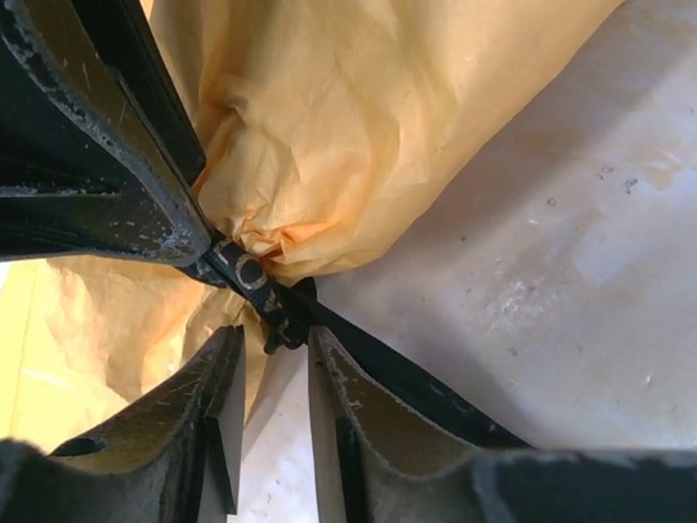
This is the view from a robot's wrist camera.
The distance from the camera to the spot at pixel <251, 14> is 12 cm.
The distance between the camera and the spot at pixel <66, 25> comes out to 7 cm.
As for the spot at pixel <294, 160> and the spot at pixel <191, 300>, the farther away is the spot at pixel <191, 300>.
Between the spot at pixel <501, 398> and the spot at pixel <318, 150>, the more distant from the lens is the spot at pixel <501, 398>.
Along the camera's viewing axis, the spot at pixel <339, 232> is 13 cm out.
